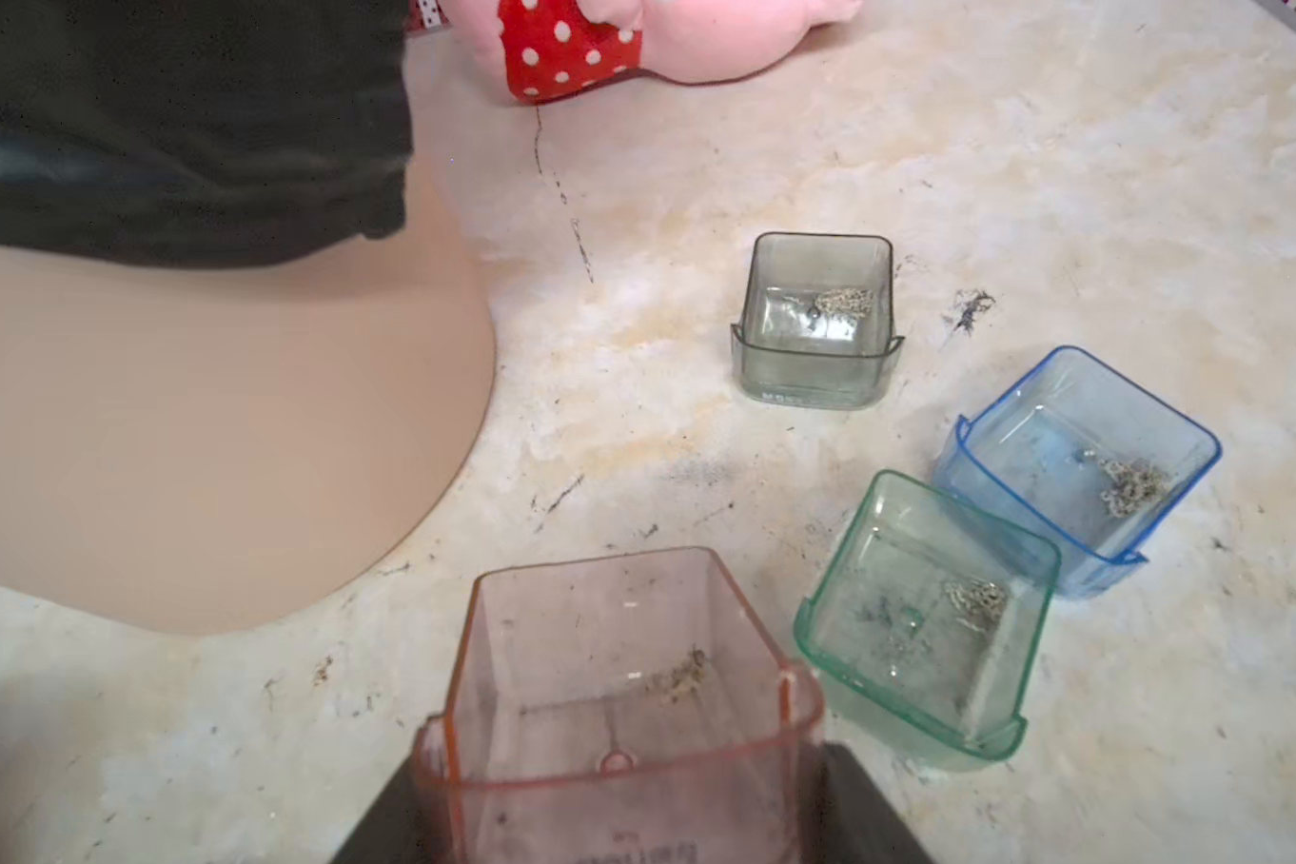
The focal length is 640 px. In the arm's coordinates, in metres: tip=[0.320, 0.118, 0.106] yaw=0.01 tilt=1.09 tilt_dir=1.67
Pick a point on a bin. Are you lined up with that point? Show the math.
Bin: pixel (96, 430)
Spot straight below the gripper: (687, 862)
Gap right in the image ≈ -0.117 m
Gap up in the image ≈ 0.069 m
Image right, in the arm's axes = (cos(yaw), sin(yaw)) = (cos(0.01), sin(0.01)) = (1.000, 0.010)
Image up, in the arm's axes = (-sin(yaw), cos(yaw)) = (-0.010, 1.000)
Move = gap right · image right + gap up · image up = -0.117 · (1.000, 0.010) + 0.069 · (-0.010, 1.000) = (-0.118, 0.068) m
Goal = tip + move = (0.320, 0.118) + (-0.118, 0.068) = (0.202, 0.186) m
Length of the move = √((-0.118)² + 0.068²) = 0.136 m
Lined up (within 0.02 m)? 0.136 ≥ 0.02, so no
